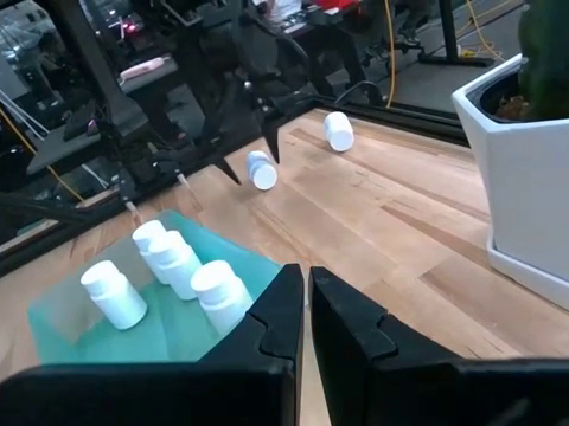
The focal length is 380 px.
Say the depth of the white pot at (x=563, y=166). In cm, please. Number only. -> 20.0
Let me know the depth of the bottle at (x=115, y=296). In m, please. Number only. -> 0.396
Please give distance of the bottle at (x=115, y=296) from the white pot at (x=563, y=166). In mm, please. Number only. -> 389
